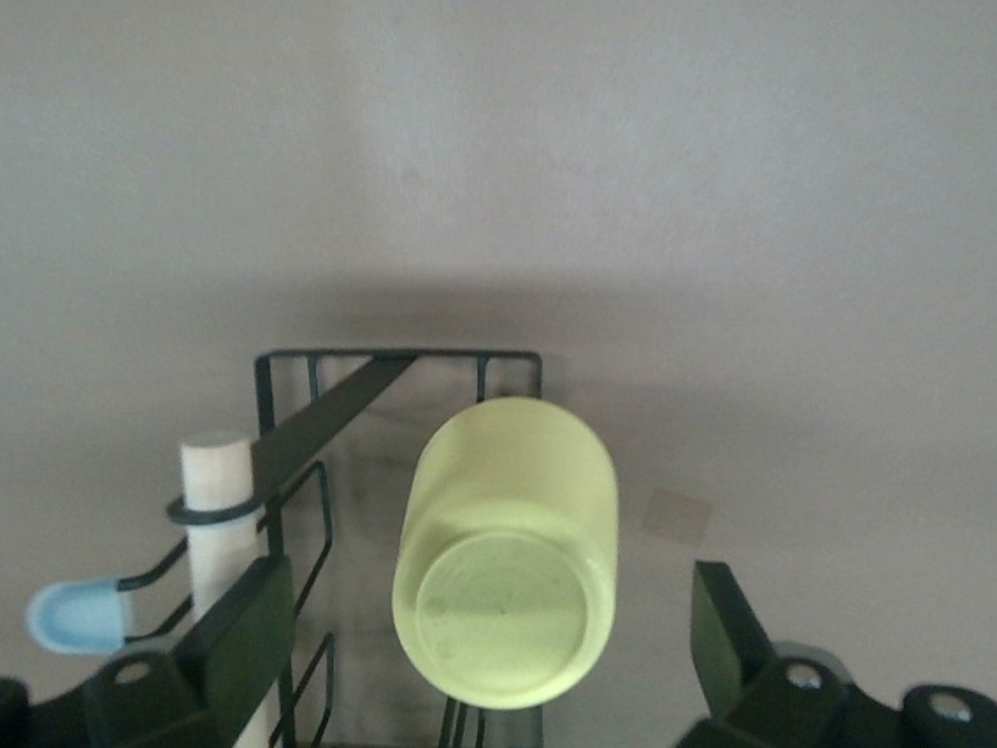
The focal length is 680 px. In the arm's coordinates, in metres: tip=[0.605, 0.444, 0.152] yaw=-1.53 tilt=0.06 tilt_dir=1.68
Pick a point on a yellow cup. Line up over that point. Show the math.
Yellow cup: at (506, 552)
Going straight down, the gripper lands at: (500, 576)
Gap right in the picture: about 0.002 m
Gap up in the picture: about 0.006 m
Picture right, in the arm's axes = (cos(yaw), sin(yaw)) = (cos(-1.53), sin(-1.53)) = (0.041, -0.999)
Picture up, in the arm's axes = (-sin(yaw), cos(yaw)) = (0.999, 0.041)
Move = gap right * picture right + gap up * picture up = 0.002 * (0.041, -0.999) + 0.006 * (0.999, 0.041) = (0.006, -0.002) m
Goal = tip + move = (0.605, 0.444) + (0.006, -0.002) = (0.611, 0.442) m
Distance to move = sqrt(0.006^2 + (-0.002)^2) = 0.006 m
Already lined up (within 0.02 m)? 0.006 < 0.02, so yes
